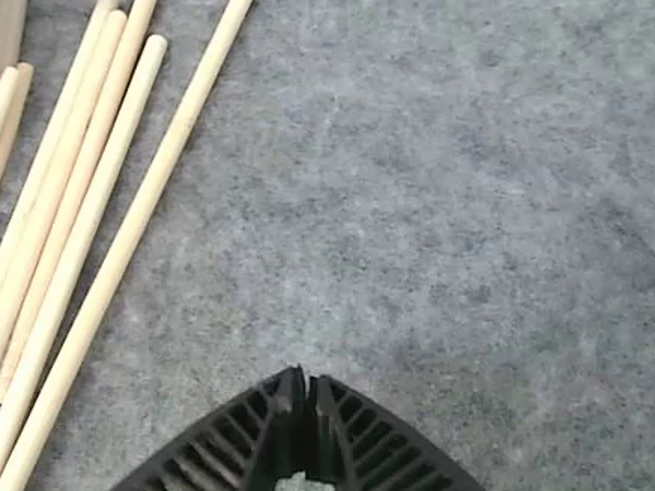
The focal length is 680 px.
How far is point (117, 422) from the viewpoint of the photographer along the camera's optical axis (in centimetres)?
16.6

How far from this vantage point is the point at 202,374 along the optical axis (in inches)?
6.64

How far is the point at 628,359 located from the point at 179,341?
110mm

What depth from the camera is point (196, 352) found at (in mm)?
171

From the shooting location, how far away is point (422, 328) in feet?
0.55

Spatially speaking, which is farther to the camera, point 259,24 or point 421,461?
point 259,24

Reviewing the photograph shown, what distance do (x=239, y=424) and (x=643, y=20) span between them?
0.16 m

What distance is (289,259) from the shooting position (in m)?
0.18

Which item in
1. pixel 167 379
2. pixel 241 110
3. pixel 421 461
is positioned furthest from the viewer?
pixel 241 110

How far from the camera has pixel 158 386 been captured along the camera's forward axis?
169 mm

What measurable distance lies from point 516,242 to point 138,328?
3.91 inches

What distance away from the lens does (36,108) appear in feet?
0.67

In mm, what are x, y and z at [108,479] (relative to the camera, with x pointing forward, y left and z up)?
(161, 52, -56)

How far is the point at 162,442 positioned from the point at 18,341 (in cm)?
4.5

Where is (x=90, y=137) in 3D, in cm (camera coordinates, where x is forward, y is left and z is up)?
(19.2, 6.5, 3.0)

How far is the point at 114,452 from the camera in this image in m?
0.16

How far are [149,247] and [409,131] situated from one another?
0.253 feet

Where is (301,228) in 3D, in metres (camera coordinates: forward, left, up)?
(0.181, 0.007, 0.004)

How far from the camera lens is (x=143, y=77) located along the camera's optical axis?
19.9 cm

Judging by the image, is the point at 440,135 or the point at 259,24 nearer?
the point at 440,135

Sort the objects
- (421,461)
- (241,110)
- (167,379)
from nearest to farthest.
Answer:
(421,461), (167,379), (241,110)

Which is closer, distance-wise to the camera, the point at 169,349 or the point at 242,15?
the point at 169,349

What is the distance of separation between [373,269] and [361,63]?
6.3 cm
